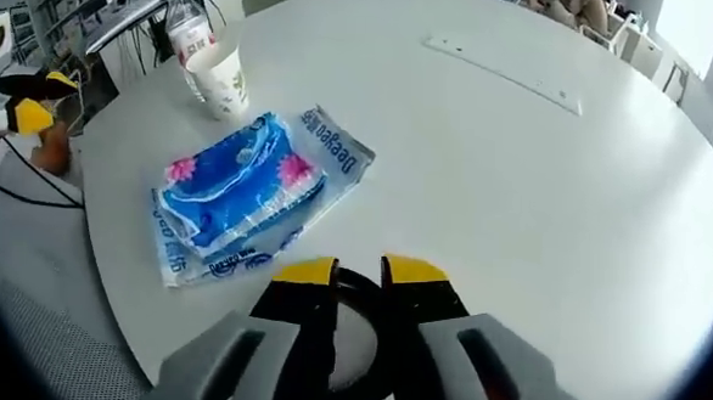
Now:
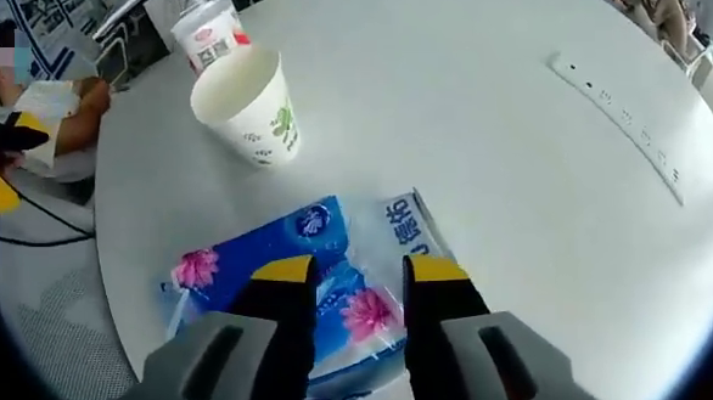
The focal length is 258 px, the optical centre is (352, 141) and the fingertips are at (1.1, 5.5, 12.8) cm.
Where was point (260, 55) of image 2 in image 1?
[226, 42]
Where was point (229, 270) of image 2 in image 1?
[205, 169]
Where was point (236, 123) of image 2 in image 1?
[214, 72]
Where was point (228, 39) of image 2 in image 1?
[205, 40]
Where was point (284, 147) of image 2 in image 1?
[239, 99]
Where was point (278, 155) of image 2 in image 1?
[235, 103]
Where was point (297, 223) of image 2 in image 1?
[249, 127]
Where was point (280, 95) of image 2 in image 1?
[238, 65]
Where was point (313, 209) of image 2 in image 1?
[257, 118]
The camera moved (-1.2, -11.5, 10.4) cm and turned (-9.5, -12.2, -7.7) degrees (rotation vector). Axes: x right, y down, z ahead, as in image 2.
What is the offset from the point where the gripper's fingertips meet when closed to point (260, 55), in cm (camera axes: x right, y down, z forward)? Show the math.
Same point in image 1: (226, 42)
Lens distortion: too large to triangulate
Depth: about 16.5 cm
Right of the camera: about -6.4 cm
Down from the camera: about -6.0 cm
From the fingertips = (right, down, depth) - fingertips = (-6.4, -6.0, 16.5) - (1.1, 5.5, 12.8) = (-7.5, -11.5, 3.7) cm
Between the fingers? no
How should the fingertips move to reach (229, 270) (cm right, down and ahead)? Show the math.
Same point in image 1: (205, 169)
Lens distortion: too large to triangulate
Depth: about 13.7 cm
Right of the camera: about -7.9 cm
Down from the camera: about 8.3 cm
From the fingertips = (right, down, depth) - fingertips = (-7.9, 8.3, 13.7) - (1.1, 5.5, 12.8) = (-9.0, 2.8, 0.9) cm
Between the fingers? no
